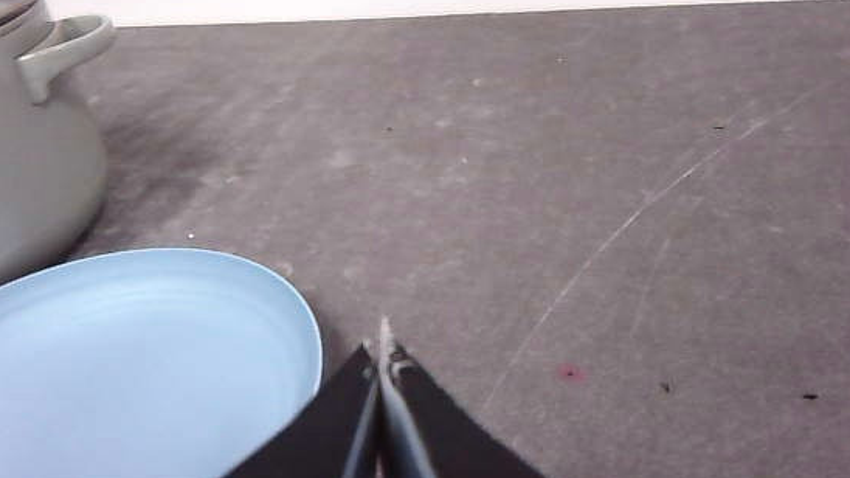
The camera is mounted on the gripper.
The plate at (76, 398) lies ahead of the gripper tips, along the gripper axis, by 13.8 cm.
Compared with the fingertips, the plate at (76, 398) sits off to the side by 13.0 cm to the left.
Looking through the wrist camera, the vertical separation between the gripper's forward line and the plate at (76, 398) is 10.6 cm down.
